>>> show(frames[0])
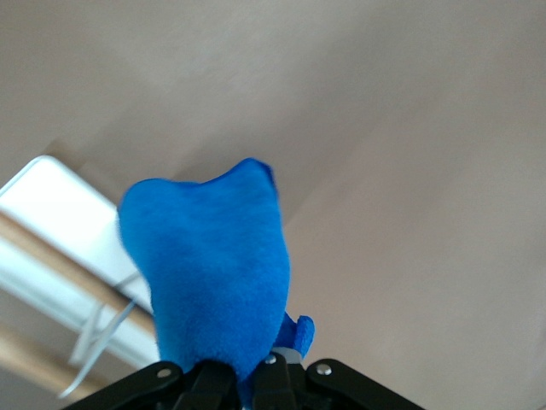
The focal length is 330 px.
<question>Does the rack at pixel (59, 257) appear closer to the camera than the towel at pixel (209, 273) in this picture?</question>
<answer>Nope</answer>
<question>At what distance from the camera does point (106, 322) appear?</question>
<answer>30.1 cm</answer>
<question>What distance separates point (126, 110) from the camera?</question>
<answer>29.7 cm</answer>
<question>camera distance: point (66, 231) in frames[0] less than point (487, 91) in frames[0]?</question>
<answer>Yep</answer>
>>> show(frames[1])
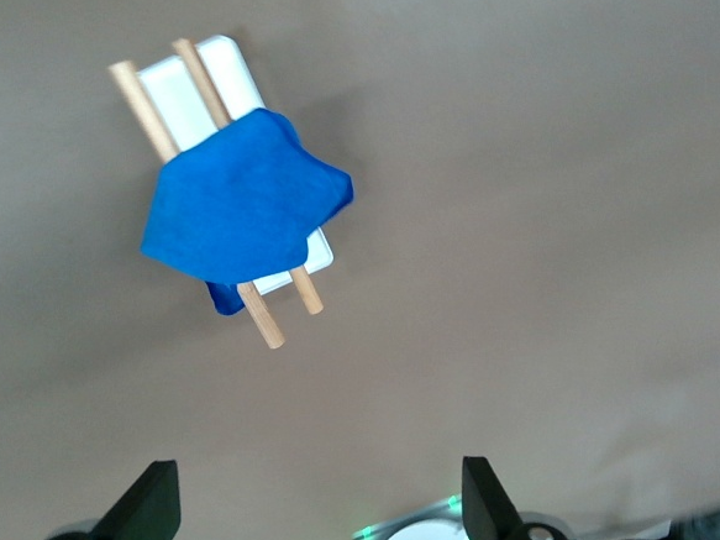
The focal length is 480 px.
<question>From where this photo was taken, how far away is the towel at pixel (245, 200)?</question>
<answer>35.6 cm</answer>
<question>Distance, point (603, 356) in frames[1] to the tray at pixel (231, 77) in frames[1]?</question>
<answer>57.0 cm</answer>
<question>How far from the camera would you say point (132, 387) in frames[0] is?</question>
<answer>10.2 cm</answer>
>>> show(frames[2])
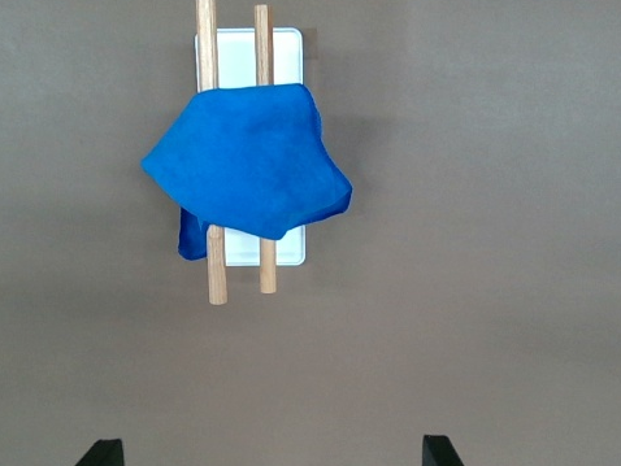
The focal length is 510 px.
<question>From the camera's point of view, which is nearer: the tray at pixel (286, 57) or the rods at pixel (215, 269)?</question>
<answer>The rods</answer>
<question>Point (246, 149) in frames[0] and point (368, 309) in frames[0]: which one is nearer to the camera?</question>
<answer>Point (246, 149) in frames[0]</answer>
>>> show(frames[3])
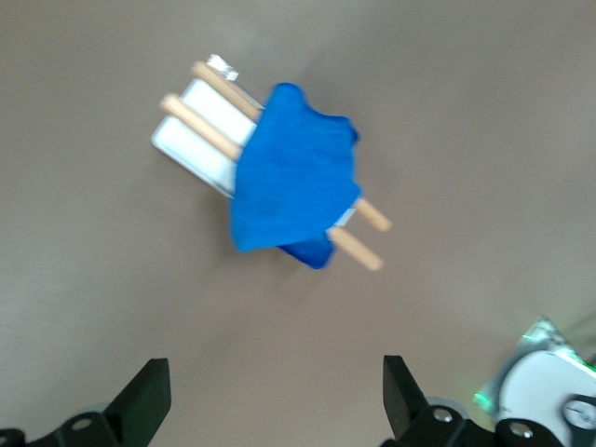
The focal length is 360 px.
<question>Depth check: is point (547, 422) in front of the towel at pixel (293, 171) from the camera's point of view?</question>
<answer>Nope</answer>
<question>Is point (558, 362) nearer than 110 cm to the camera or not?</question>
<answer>Yep</answer>
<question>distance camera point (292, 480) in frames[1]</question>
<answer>62.3 cm</answer>
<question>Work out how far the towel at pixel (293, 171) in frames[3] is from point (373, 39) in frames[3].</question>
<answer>25.6 cm</answer>
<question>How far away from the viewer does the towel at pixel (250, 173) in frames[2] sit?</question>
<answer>39.8 cm</answer>
